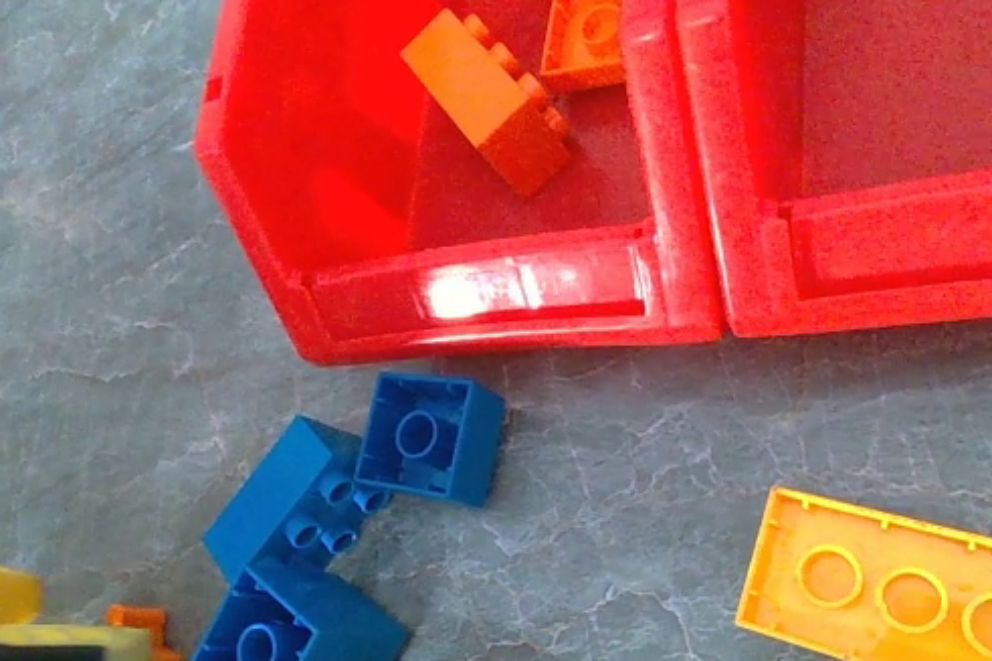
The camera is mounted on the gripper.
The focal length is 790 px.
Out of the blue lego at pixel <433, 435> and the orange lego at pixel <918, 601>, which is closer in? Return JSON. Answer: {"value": "orange lego"}
